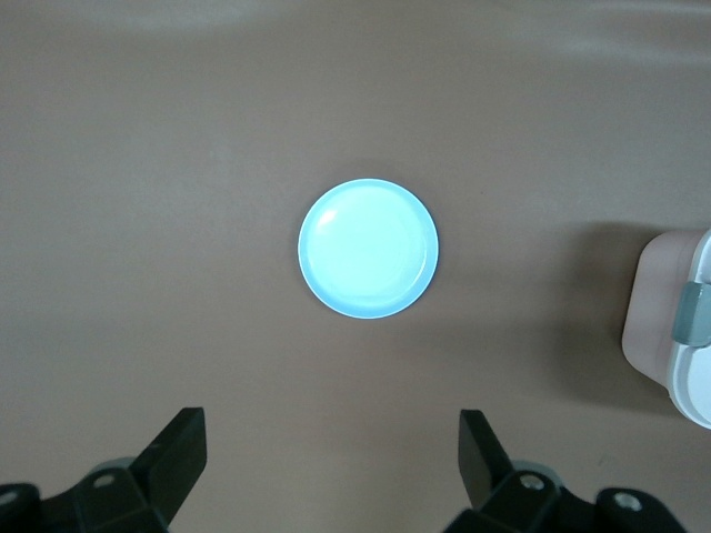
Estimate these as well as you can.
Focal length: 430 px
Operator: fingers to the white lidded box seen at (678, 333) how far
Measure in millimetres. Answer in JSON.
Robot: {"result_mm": 442}
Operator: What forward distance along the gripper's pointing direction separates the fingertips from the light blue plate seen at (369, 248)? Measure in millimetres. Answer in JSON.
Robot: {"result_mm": 428}
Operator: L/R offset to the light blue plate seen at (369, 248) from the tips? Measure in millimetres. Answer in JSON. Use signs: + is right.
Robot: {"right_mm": 23}
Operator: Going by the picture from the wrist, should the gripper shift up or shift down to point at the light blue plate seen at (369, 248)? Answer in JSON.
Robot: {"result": "up"}
